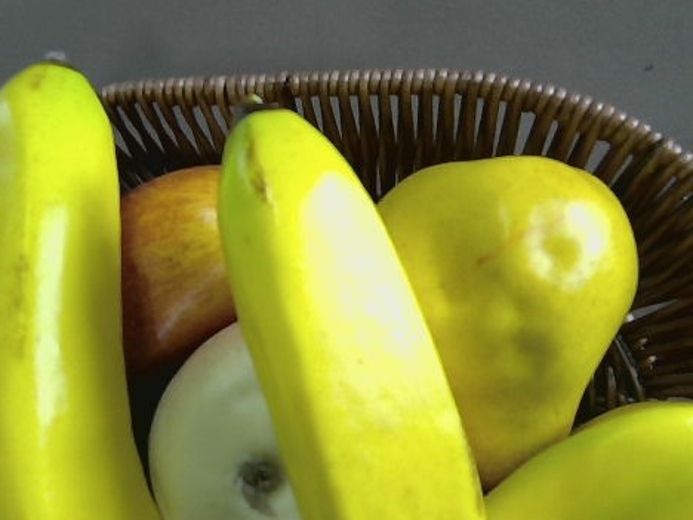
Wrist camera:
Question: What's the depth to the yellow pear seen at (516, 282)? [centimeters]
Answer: I'd say 15.2 centimeters.

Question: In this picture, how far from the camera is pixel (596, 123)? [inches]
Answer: Approximately 7.4 inches.

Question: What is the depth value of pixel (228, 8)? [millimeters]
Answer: Pixel (228, 8) sits about 264 millimeters away.

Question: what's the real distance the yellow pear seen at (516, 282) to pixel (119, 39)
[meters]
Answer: ~0.200 meters

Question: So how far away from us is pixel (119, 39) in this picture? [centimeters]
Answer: I'd say 27.4 centimeters.

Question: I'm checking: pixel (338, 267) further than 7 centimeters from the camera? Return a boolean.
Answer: True

